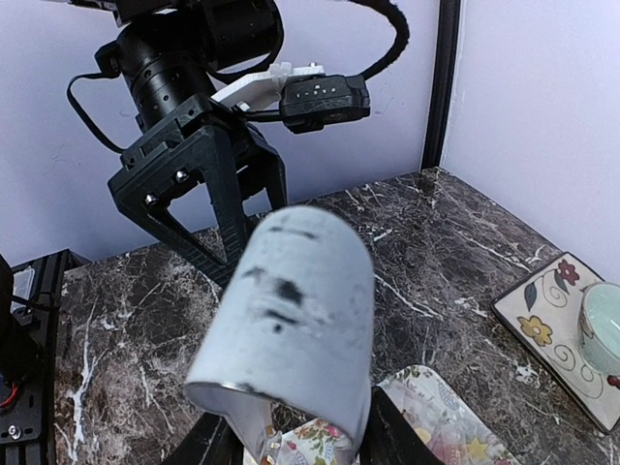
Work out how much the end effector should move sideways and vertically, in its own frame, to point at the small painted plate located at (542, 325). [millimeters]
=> It's 279 mm right and 140 mm down in the gripper's frame.
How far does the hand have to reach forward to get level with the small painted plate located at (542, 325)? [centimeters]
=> Looks like 16.9 cm.
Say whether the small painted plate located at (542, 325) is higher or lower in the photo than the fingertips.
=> In the photo, the small painted plate located at (542, 325) appears higher than the fingertips.
